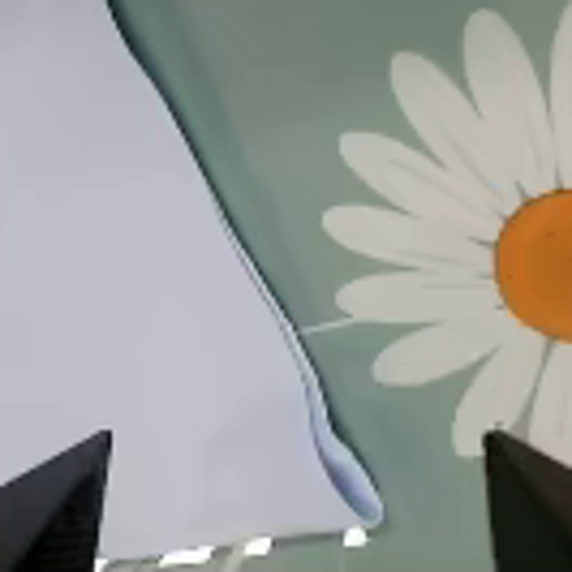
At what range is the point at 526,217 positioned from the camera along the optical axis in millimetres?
215

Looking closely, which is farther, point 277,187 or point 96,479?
point 277,187

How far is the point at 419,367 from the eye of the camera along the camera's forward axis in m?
0.24

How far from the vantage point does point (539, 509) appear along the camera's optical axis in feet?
0.55

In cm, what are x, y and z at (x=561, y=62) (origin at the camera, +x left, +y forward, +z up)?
(-5.6, 19.8, 4.5)

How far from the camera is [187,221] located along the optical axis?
0.829 feet

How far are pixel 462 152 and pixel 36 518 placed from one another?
119 millimetres

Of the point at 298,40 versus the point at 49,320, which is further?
the point at 49,320

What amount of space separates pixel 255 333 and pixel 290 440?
0.03m

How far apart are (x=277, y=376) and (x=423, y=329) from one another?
45 mm

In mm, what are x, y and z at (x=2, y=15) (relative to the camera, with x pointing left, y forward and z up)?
(71, 248, 68)

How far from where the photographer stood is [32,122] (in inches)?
10.16

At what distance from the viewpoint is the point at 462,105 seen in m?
0.21

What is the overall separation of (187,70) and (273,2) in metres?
0.03

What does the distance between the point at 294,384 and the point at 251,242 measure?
41 millimetres

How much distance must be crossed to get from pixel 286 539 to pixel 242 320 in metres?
0.07

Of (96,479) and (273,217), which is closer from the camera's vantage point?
(96,479)

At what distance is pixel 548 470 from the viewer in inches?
6.79

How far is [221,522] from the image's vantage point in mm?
297

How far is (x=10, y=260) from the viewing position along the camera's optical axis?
282 mm

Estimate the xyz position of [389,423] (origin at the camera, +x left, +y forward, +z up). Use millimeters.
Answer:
(-27, 256, -36)
